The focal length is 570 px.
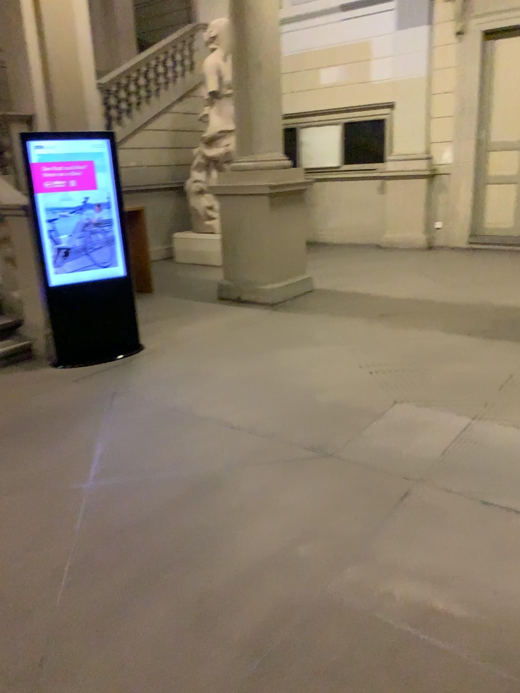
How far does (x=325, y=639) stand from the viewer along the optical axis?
1.88 m

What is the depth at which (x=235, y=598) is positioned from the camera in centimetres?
208

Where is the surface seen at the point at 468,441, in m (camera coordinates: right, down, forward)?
(1.15, 0.56, 3.14)

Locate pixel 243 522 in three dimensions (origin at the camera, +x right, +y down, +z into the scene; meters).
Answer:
(-0.07, 0.81, 2.53)

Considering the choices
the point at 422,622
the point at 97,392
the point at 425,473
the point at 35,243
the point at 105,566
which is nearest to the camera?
the point at 422,622

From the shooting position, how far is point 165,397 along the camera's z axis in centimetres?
398

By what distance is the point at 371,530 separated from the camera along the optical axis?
7.98ft

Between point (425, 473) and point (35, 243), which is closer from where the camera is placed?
point (425, 473)

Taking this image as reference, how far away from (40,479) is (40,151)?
105 inches

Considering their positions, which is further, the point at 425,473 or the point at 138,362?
the point at 138,362

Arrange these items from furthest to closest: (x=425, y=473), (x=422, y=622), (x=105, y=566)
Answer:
(x=425, y=473) → (x=105, y=566) → (x=422, y=622)

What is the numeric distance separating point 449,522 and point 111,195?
3.71 metres

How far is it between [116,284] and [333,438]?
2539mm

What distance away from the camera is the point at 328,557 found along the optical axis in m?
2.27

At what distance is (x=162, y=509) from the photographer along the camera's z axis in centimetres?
266

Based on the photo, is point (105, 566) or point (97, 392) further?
point (97, 392)

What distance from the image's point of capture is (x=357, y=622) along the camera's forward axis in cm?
194

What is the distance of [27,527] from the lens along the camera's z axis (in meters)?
2.56

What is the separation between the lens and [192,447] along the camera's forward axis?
10.6 ft

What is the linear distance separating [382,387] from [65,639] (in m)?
2.63

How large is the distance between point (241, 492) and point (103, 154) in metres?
3.23

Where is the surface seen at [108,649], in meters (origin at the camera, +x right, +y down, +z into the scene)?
(-0.49, 1.02, 1.89)

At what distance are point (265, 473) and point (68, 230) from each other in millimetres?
2805
